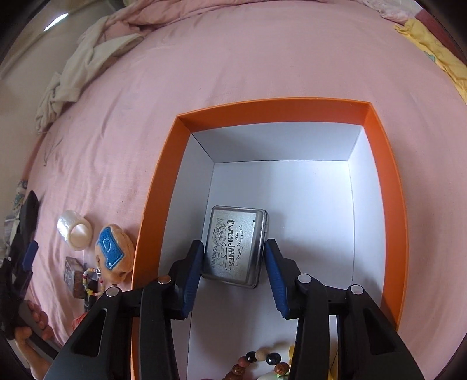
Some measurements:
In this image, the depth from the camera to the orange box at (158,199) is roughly 10.1 centimeters.
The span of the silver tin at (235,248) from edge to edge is 3.8 centimeters.
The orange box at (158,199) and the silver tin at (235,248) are 5.6 centimeters apart.
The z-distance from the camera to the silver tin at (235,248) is 10.8 centimeters.
